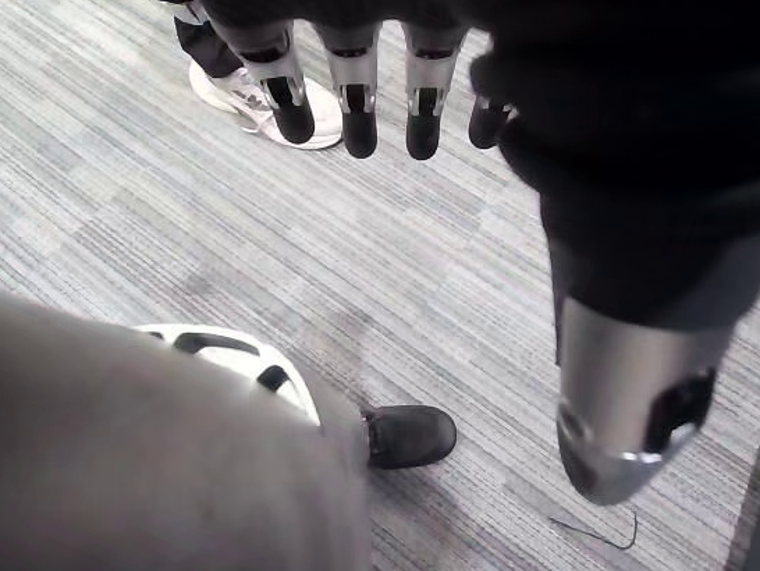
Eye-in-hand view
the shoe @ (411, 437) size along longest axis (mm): 108
